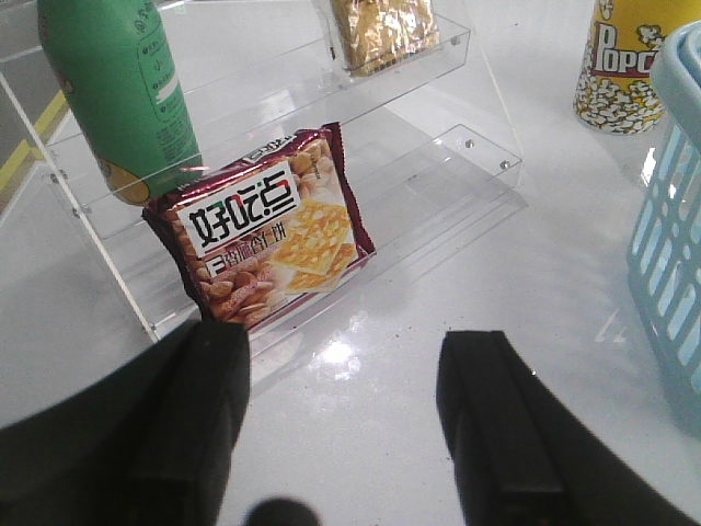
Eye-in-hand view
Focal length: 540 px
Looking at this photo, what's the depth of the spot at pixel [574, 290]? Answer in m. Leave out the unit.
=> 0.427
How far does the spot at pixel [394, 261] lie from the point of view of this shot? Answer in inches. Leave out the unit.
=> 17.9
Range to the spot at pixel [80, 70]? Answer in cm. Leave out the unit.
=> 29.0
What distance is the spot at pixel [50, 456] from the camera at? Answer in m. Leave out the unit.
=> 0.068
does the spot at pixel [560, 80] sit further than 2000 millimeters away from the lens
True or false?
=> False
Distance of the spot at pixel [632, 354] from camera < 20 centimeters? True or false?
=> False
